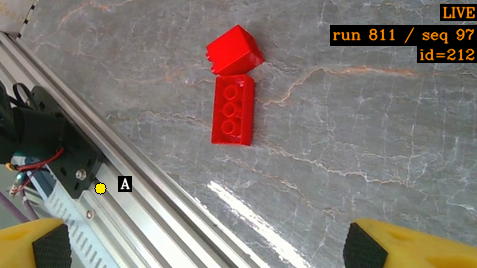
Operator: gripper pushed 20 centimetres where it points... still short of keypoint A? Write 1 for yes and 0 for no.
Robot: 1
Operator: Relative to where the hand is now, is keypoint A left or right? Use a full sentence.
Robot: With the gripper as reference, keypoint A sits to the left.
